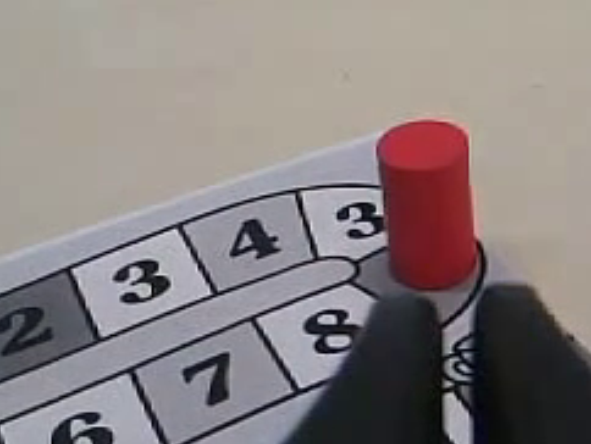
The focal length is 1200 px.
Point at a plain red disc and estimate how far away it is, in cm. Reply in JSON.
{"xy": [423, 157], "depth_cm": 42.5}
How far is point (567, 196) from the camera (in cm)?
49.3
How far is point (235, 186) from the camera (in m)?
0.52
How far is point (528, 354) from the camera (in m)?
0.10
